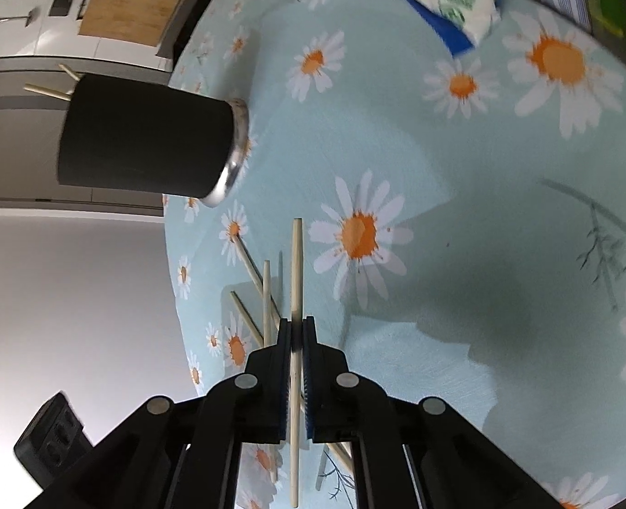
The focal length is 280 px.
Question: whether the point at (298, 252) is farther from the viewer than the point at (183, 218)
Answer: no

Question: please estimate depth for the point at (268, 260)
Answer: I'd estimate 19.6cm.

Question: Please report the distance between the lens and the point at (187, 174).
Answer: It's about 22.2cm away.

Question: Give the depth of the point at (209, 380) relative to the camera.
Answer: I'd say 27.8cm.

